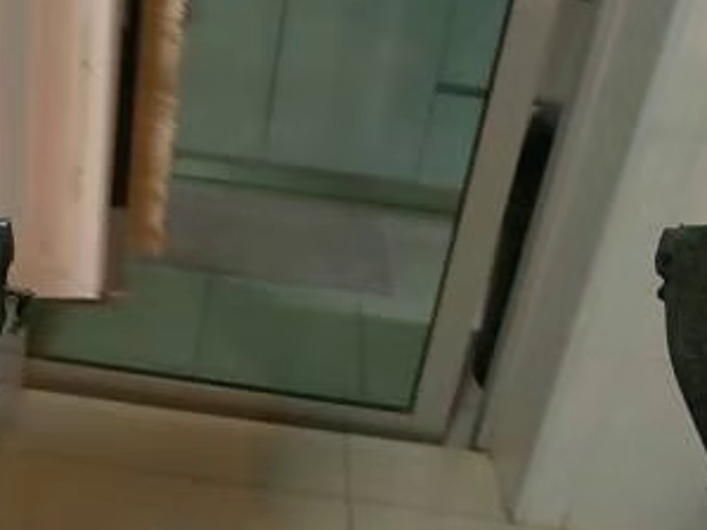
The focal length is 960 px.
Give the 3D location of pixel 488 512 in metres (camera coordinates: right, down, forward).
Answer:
(0.156, 0.289, 1.193)

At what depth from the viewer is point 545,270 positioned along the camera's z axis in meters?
1.140

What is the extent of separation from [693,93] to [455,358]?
0.439m

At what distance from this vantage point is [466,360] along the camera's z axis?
1.248 m

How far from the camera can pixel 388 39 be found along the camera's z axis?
41.69 inches

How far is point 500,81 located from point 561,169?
0.126 m

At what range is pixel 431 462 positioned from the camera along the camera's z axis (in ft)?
4.072

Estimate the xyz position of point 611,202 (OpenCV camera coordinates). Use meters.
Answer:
(0.265, -0.067, 1.017)

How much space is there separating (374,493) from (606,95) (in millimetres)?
533

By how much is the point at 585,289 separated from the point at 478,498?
30.9 cm

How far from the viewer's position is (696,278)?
0.311 ft

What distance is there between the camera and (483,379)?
1.262 metres

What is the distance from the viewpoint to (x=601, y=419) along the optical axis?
3.726ft

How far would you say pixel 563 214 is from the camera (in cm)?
110.2
